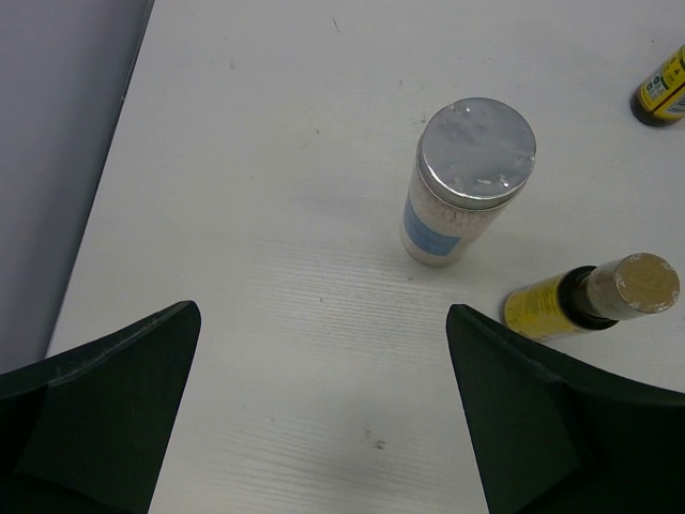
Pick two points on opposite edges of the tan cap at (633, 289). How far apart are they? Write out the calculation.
Physical size ≈ 2.6 cm
Opposite edges: (626, 257), (639, 315)
Size in pixels = √((639 - 626)² + (315 - 257)²) = 59 px
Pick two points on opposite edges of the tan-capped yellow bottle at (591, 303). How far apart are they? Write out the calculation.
Physical size ≈ 3.4 cm
Opposite edges: (582, 266), (598, 329)
Size in pixels = √((598 - 582)² + (329 - 266)²) = 65 px
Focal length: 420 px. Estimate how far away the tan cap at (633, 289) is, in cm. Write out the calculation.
Distance from the camera = focal length × physical size / size in pixels = 420 × 2.6 / 59 = 18.5 cm
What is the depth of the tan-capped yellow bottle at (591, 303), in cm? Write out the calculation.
Distance from the camera = focal length × physical size / size in pixels = 420 × 3.4 / 65 = 22.0 cm
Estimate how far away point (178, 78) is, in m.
0.400
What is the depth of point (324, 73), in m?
0.390
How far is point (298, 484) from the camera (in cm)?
31.1
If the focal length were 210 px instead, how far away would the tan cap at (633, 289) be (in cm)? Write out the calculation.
Distance from the camera = focal length × physical size / size in pixels = 210 × 2.6 / 59 = 9.3 cm
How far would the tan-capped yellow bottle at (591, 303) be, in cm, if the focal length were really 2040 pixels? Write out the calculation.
Distance from the camera = focal length × physical size / size in pixels = 2040 × 3.4 / 65 = 106.7 cm
